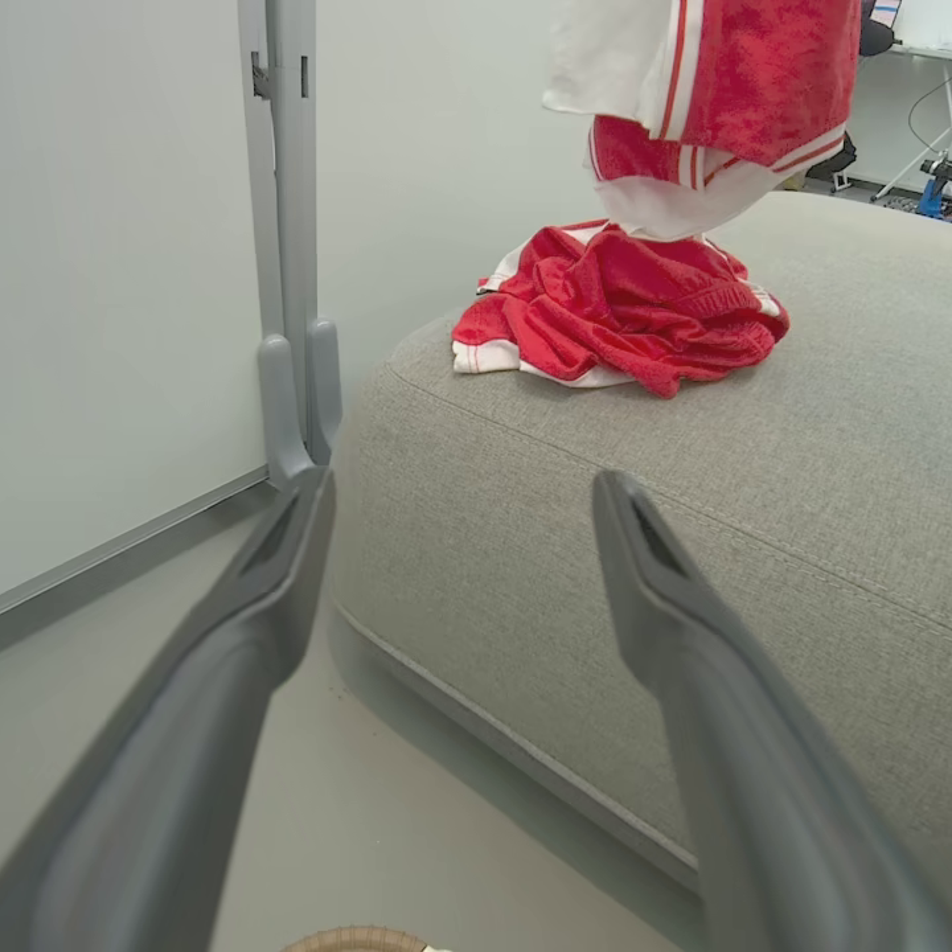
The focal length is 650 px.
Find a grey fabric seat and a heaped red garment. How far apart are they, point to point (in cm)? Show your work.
Grey fabric seat: at (911, 484), depth ~ 33.8 cm
Heaped red garment: at (647, 308), depth ~ 40.1 cm
Gap in the image plane ~ 16.2 cm
Depth gap = 40.1 - 33.8 = 6.3 cm
Distance = sqrt(gap in the image plane**2 + depth gap**2) = sqrt(16.2**2 + 6.3**2) = 17.4 cm
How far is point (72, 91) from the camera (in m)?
0.459
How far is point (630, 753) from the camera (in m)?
0.388
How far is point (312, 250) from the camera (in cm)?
70.2
